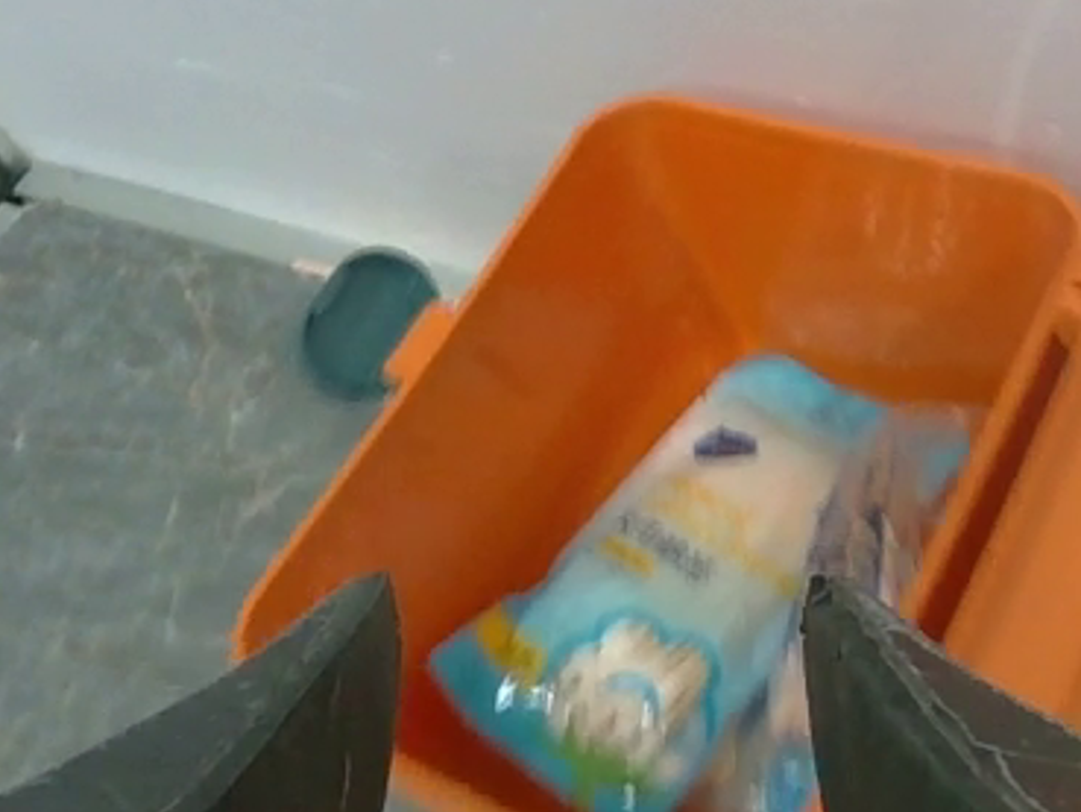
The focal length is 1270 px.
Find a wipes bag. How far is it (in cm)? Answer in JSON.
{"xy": [604, 672], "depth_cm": 39.2}
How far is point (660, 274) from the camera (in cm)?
43.9
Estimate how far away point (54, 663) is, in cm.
49.3
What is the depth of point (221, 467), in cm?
52.7
